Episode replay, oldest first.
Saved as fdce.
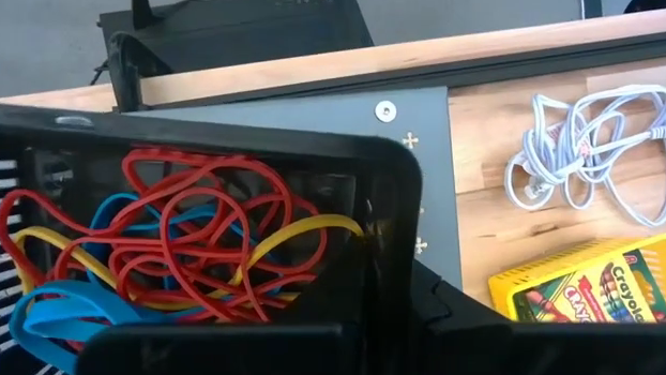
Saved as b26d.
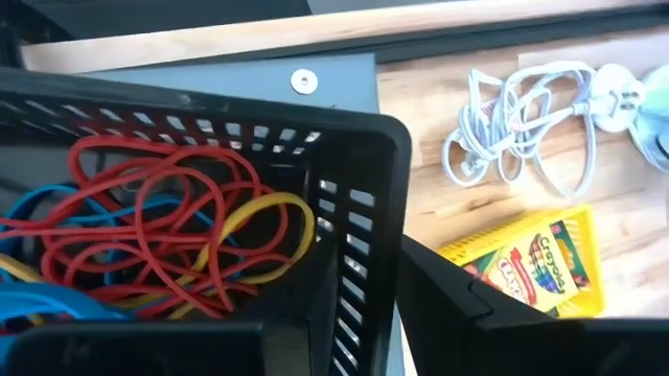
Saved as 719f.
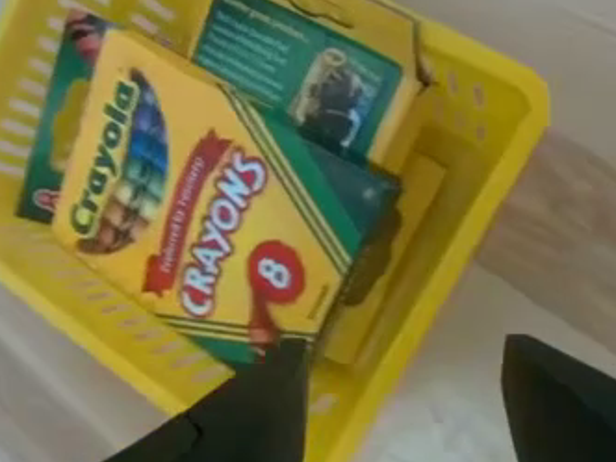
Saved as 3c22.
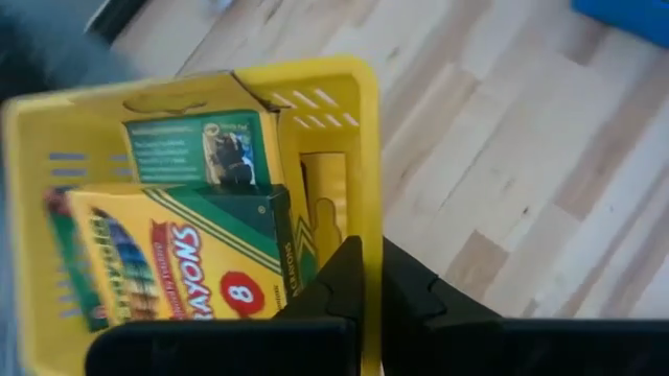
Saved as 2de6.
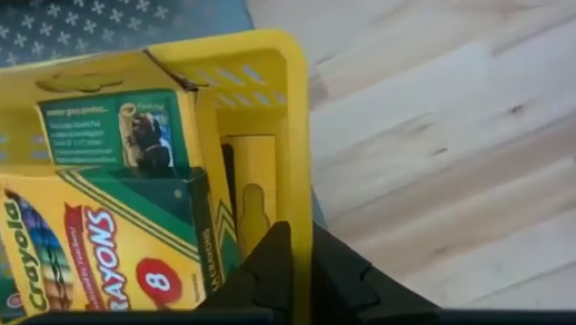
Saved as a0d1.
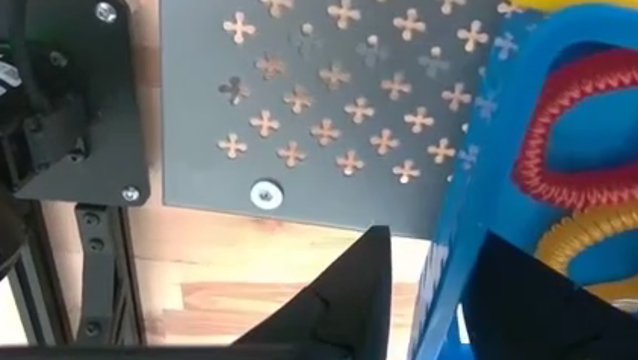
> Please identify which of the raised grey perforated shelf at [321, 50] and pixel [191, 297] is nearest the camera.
the raised grey perforated shelf at [321, 50]
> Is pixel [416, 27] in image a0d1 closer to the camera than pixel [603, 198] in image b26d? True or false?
true
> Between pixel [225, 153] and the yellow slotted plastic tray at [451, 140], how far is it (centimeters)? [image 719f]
6.7 cm
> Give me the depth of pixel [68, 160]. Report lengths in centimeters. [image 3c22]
13.8 cm
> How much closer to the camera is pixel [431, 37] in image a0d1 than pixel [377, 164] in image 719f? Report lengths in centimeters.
3.8 cm
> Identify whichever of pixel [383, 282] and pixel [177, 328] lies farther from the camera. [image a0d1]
pixel [177, 328]
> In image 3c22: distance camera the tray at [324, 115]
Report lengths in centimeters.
11.5 cm
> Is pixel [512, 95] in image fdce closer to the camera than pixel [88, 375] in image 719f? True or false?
false
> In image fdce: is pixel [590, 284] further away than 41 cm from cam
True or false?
false
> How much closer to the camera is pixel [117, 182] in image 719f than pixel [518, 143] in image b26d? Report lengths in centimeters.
12.9 cm
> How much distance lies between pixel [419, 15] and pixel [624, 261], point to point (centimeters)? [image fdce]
91.1 cm
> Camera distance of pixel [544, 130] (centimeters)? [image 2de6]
34.8 cm
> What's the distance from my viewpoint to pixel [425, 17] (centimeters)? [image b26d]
29.7 cm
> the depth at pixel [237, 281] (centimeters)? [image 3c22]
11.3 cm
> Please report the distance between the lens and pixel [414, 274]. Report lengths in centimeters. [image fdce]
7.7 cm
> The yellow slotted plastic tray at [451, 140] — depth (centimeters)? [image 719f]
18.0 cm
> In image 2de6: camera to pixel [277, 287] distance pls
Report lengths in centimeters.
6.4 cm
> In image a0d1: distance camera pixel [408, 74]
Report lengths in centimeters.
12.6 cm
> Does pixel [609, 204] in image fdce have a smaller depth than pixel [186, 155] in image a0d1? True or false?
false
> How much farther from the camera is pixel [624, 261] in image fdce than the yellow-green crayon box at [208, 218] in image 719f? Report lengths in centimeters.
12.6 cm
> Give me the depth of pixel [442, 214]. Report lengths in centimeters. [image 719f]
18.2 cm
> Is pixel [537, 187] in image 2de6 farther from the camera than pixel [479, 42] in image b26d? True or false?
true
